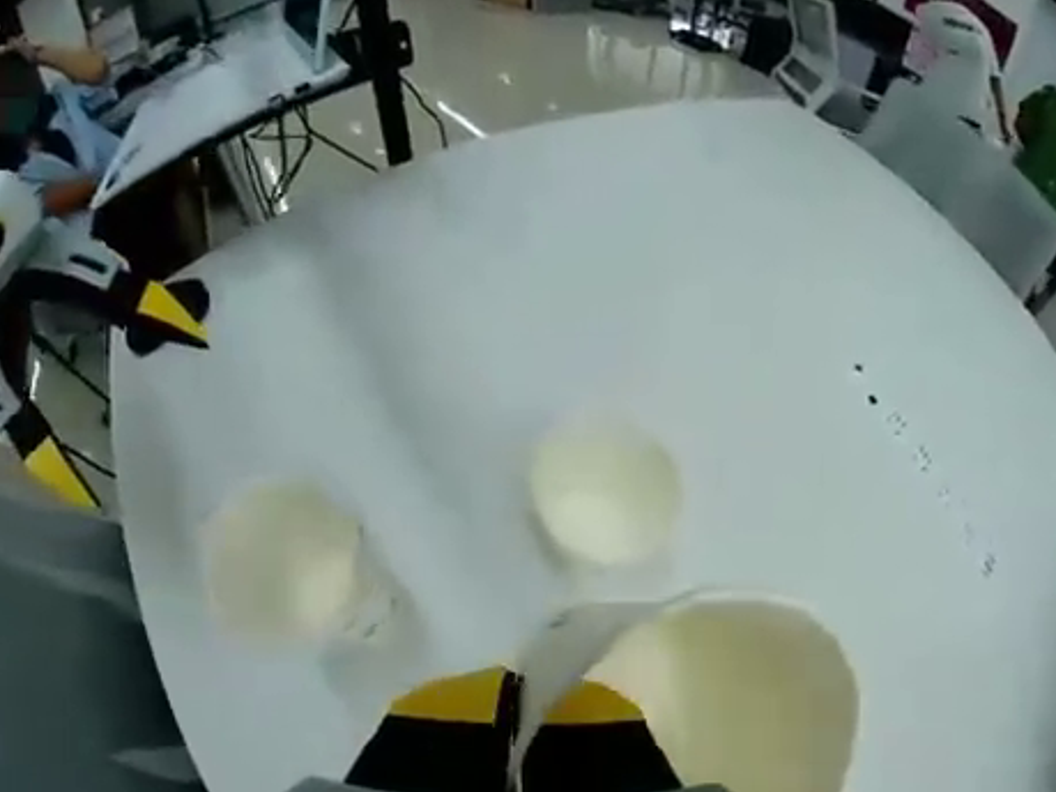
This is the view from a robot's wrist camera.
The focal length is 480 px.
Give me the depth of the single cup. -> 0.218 metres
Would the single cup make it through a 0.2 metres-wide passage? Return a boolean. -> true
